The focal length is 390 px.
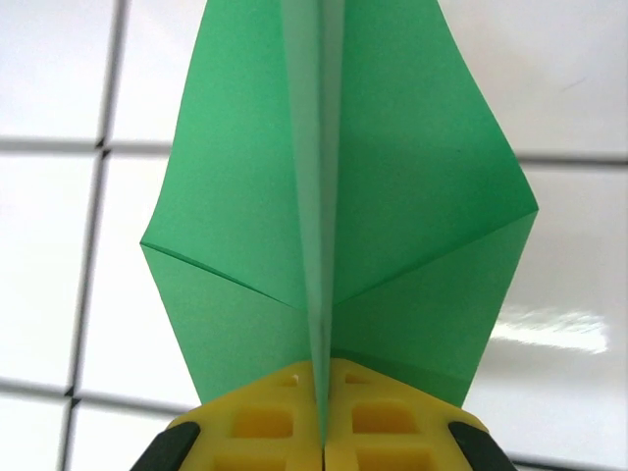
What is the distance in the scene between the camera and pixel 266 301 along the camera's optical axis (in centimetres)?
9.3

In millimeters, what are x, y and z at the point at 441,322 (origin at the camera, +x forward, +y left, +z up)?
(93, -31, -20)

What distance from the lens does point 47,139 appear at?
0.536 feet

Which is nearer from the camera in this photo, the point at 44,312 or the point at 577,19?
the point at 577,19

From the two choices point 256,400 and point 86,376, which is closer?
point 256,400

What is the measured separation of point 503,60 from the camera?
0.137m

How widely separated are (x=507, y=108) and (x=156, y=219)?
0.122 meters

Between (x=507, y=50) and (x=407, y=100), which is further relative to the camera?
(x=507, y=50)

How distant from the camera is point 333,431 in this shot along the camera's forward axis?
6.1 cm

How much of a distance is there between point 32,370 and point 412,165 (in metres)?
0.166

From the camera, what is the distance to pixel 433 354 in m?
0.094

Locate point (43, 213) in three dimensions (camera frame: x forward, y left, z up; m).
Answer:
(0.160, 0.113, 0.011)

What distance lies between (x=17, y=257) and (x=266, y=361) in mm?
131

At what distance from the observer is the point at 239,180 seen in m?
0.094

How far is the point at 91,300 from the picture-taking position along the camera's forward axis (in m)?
0.153

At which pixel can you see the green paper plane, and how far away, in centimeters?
[334,196], 8.7 centimeters

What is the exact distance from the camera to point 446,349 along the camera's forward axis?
0.095 m

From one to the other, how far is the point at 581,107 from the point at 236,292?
13.0 cm
